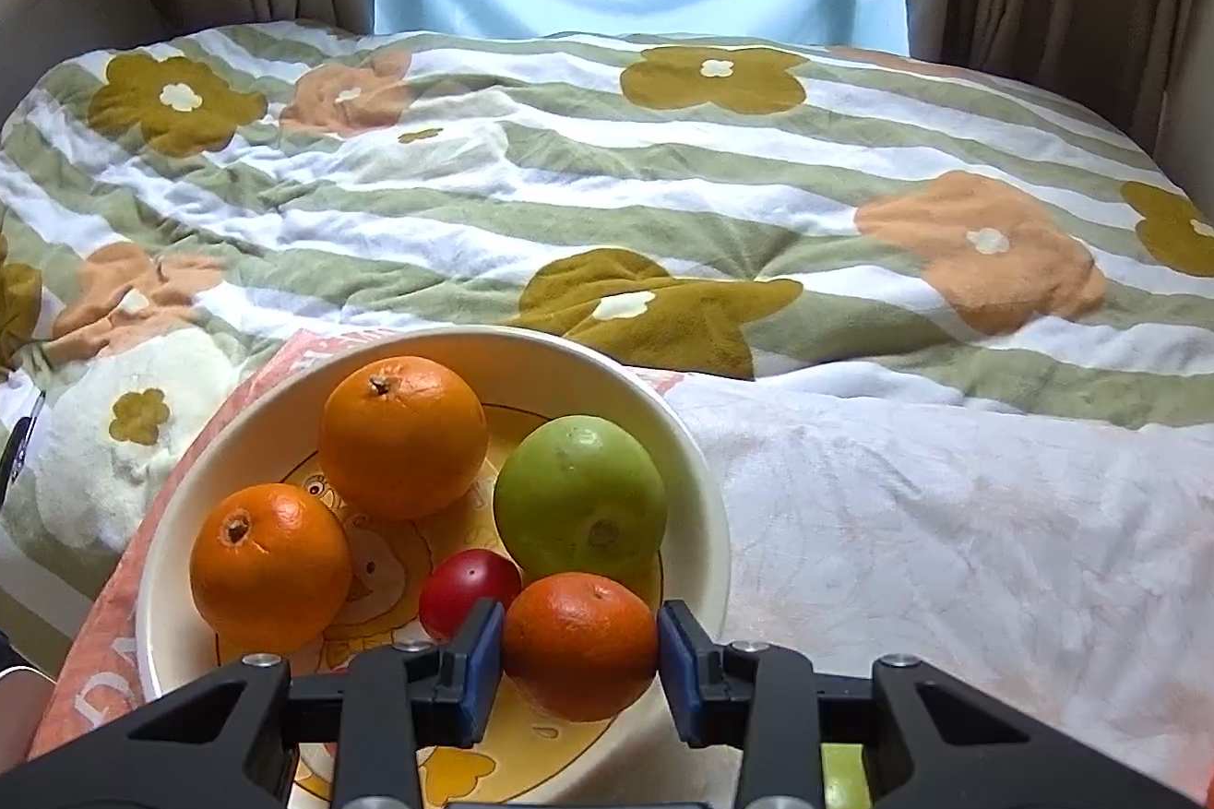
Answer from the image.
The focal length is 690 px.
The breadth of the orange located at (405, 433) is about 2 in.
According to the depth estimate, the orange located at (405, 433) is 9 in from the camera.
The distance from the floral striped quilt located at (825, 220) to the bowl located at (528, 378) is 21 in.
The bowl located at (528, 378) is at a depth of 10 in.
